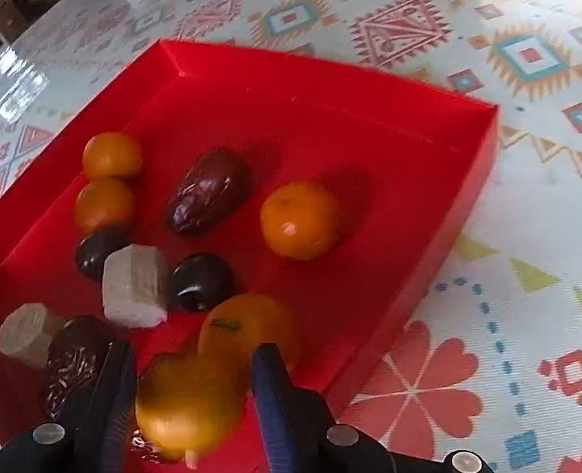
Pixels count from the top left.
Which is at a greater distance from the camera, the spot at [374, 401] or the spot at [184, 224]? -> spot at [184, 224]
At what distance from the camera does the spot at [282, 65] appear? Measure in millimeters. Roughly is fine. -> 220
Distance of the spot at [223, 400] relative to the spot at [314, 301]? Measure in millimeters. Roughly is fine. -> 68
